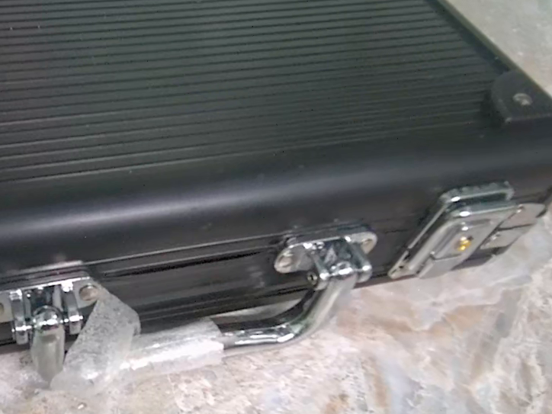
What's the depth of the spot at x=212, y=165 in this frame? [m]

0.162

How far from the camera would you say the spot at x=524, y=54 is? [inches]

15.9

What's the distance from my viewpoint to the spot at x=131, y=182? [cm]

14.8

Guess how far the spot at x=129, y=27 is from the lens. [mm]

201

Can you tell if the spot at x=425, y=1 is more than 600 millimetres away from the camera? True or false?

false

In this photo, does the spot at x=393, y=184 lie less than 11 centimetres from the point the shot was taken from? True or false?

false

